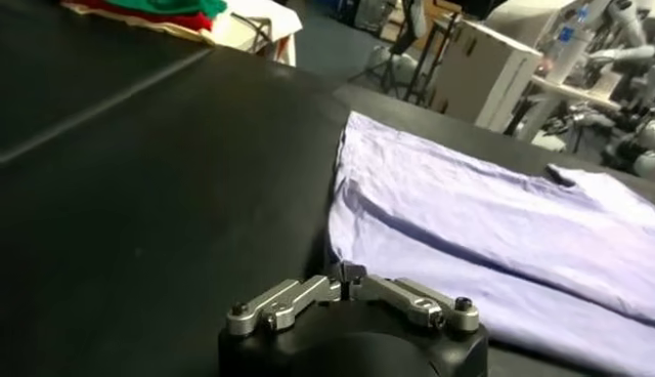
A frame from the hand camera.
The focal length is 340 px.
Question: Along the viewing direction, how far away is the spot at 607,64?
Answer: 230 centimetres.

Question: What is the distance between the camera and the spot at 299,33?
Answer: 425 centimetres.

Question: What distance is there between the spot at 539,306 and the spot at 402,53?
Answer: 376 centimetres.

Question: The spot at 402,53 — depth?
Answer: 363 centimetres.

Question: How far back from the lens is the spot at 273,139?
Answer: 37 centimetres.

Question: Please tell me the depth of the spot at 155,277 as seen from the camera.
Answer: 20 centimetres.

Question: How far is it from the spot at 582,39 over to the spot at 299,33?
Answer: 361 centimetres.

